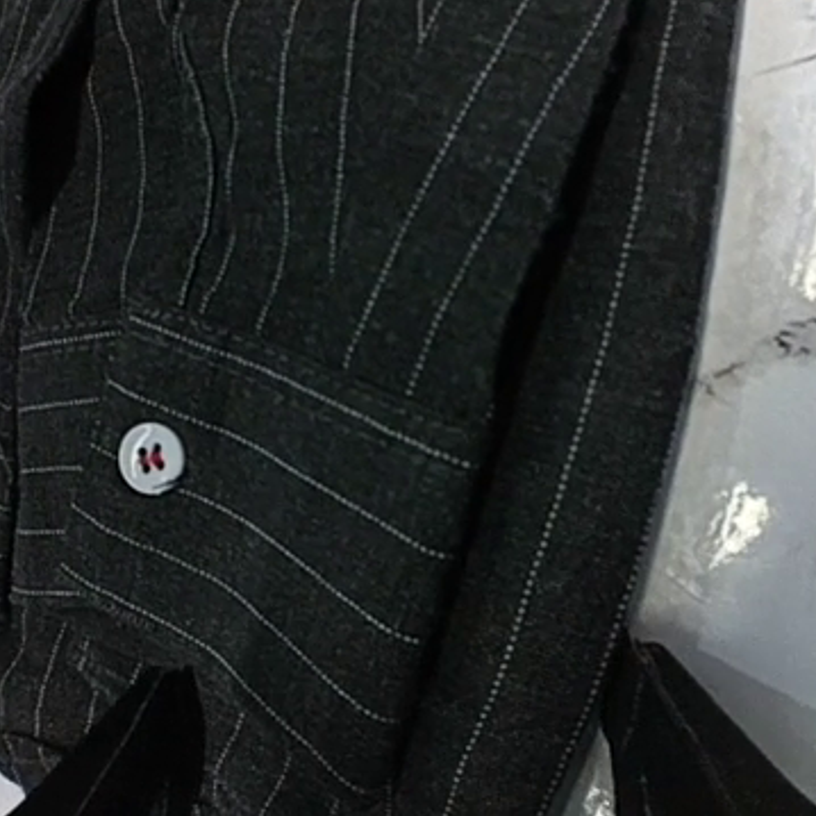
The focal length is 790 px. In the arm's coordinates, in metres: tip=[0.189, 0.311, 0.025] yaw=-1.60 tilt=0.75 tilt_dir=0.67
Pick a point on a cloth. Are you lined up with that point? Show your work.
Cloth: pixel (285, 112)
Going straight down, the gripper lands at: (399, 707)
Gap right in the image ≈ -0.022 m
Gap up in the image ≈ 0.084 m
Image right, in the arm's axes = (cos(yaw), sin(yaw)) = (cos(-1.60), sin(-1.60)) = (-0.029, -1.000)
Image up, in the arm's axes = (-sin(yaw), cos(yaw)) = (1.000, -0.029)
Move = gap right × image right + gap up × image up = -0.022 × (-0.029, -1.000) + 0.084 × (1.000, -0.029) = (0.085, 0.020) m
New position = tip + move = (0.189, 0.311) + (0.085, 0.020) = (0.274, 0.331) m
Distance to move = √(0.085² + 0.020²) = 0.087 m
Lined up (within 0.02 m)? 0.087 ≥ 0.02, so no
